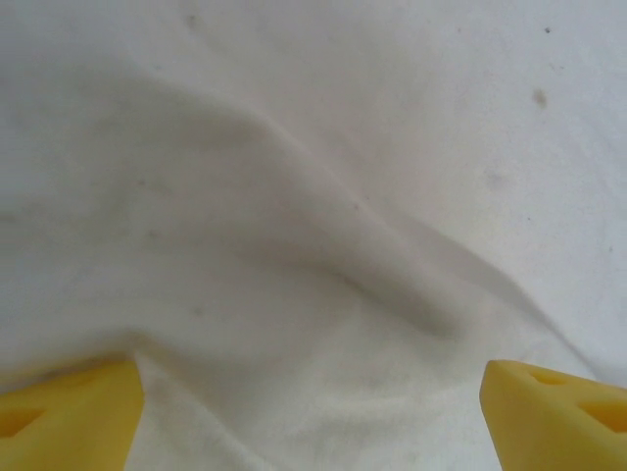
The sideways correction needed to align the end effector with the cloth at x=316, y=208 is 0.2 cm right.
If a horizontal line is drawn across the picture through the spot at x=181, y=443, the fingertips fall above it.
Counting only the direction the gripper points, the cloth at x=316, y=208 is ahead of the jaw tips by 4.1 cm.
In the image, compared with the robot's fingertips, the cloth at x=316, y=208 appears higher.
